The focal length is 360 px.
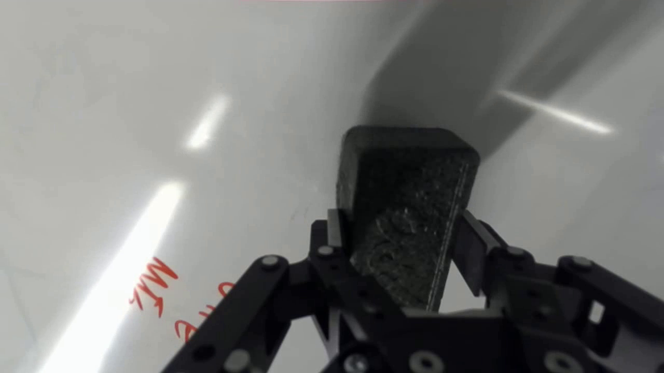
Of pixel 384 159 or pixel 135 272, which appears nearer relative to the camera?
pixel 384 159

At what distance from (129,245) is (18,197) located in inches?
2.16

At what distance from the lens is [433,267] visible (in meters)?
0.154

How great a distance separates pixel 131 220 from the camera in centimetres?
18.8

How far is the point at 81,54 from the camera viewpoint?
0.506 ft

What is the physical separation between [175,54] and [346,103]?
79 mm

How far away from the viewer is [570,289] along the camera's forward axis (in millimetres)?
114

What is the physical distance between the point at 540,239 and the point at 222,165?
0.565ft

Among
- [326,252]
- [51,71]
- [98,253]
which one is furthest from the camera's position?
[98,253]

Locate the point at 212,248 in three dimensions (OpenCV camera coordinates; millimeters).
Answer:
(-63, 35, 197)

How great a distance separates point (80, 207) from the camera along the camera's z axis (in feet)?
0.594

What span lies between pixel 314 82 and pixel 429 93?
2.13 inches

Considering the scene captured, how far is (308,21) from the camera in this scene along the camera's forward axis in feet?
0.502

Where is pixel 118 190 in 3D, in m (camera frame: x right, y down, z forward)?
(-0.106, 0.003, 0.180)

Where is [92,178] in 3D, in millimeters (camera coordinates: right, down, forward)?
(-116, -4, 176)

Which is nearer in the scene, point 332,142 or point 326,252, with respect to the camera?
point 326,252

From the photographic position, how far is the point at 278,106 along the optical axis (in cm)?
16.8

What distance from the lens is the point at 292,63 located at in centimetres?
16.0

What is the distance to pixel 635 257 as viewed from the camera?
0.189m

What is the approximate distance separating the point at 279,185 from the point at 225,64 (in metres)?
0.063

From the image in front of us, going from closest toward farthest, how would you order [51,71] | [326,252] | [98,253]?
[326,252] → [51,71] → [98,253]

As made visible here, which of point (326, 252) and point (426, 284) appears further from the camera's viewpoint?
point (426, 284)

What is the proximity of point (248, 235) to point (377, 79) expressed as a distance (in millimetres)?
106
